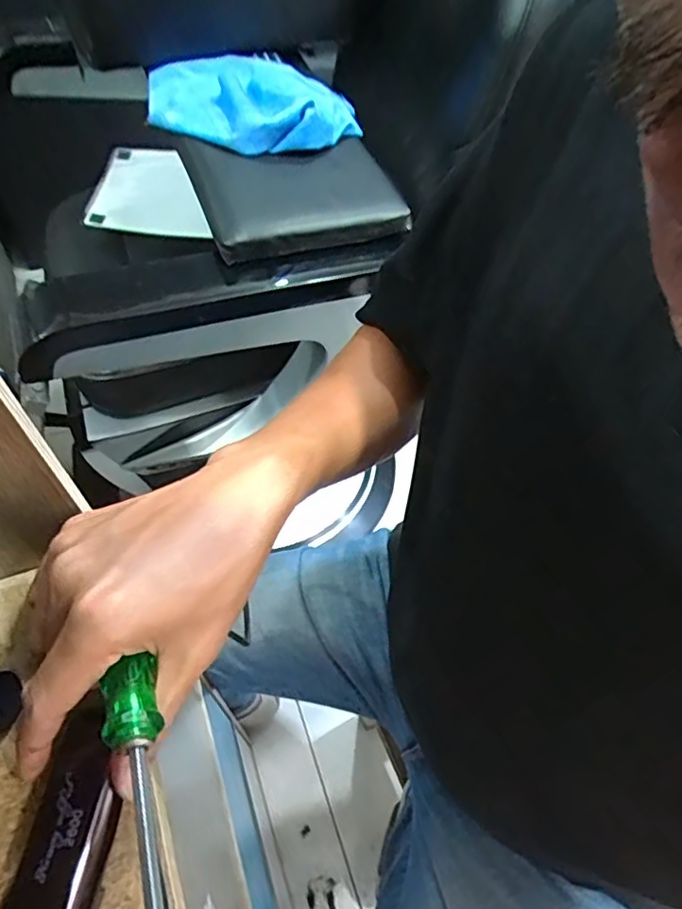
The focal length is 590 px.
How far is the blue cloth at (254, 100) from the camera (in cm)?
71.7
